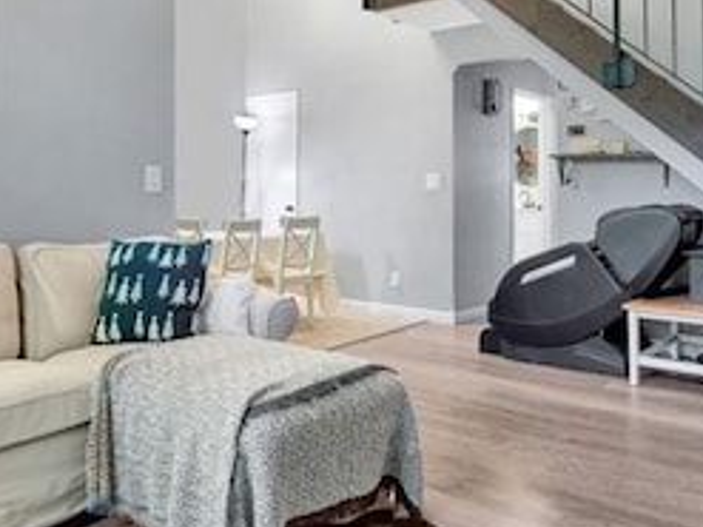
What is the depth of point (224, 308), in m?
2.919
